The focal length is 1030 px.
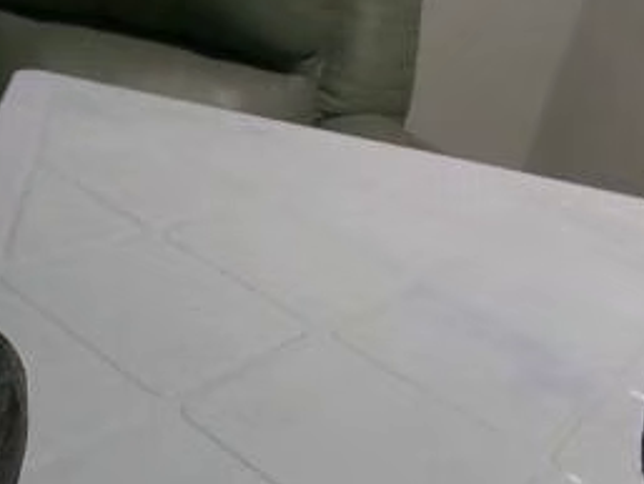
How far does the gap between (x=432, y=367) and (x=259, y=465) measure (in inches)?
5.48

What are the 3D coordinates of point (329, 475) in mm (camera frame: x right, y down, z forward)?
(3, 79, 344)

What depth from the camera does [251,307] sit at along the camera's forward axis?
0.460 meters

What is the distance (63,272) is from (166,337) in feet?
0.205

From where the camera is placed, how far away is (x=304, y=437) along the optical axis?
362 millimetres

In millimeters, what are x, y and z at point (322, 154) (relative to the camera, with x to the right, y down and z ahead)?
(1, -65, 764)

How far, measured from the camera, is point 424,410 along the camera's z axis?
1.356 ft

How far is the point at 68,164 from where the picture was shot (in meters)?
0.583

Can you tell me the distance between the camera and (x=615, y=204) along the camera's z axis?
85.7 centimetres

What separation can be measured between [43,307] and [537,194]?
0.511 m

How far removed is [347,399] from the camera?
0.400 metres

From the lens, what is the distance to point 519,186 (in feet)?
2.720

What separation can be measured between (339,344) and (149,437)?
5.30 inches

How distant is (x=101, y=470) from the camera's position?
1.004ft

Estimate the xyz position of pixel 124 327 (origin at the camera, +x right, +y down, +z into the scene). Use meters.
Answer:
(-0.079, 0.034, 0.403)

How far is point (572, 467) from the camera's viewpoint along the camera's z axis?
40.2cm
